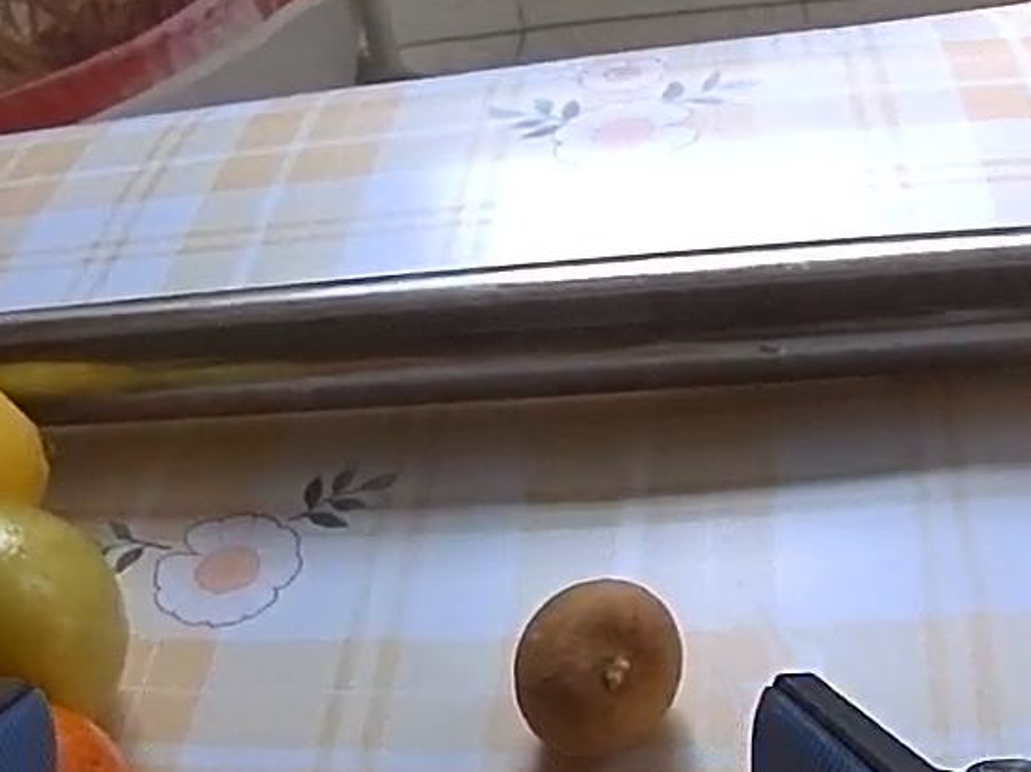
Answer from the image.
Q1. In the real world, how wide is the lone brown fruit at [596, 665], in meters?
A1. It's about 0.027 meters across.

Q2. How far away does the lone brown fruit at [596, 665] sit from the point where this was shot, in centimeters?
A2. Maybe 21.2 centimeters.

